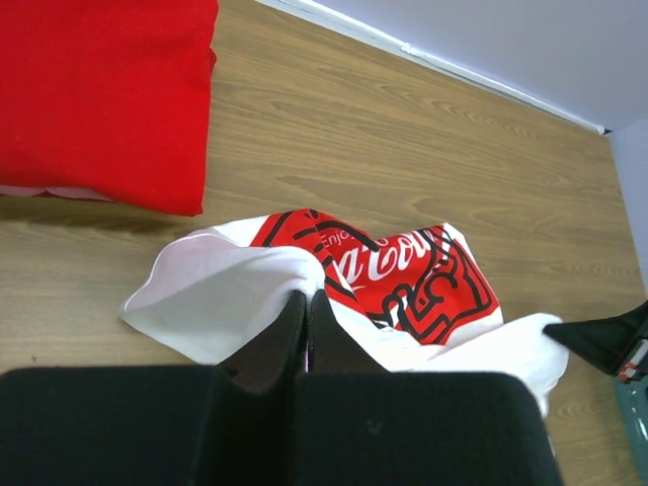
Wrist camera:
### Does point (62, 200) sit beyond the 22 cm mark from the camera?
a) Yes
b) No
a

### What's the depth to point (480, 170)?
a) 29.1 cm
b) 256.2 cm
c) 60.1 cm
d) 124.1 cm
c

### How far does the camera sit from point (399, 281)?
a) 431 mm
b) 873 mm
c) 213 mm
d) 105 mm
a

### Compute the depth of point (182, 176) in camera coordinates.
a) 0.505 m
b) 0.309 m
b

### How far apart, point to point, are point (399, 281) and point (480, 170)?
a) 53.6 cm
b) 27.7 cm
b

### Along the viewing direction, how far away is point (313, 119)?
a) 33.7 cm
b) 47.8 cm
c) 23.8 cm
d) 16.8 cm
b

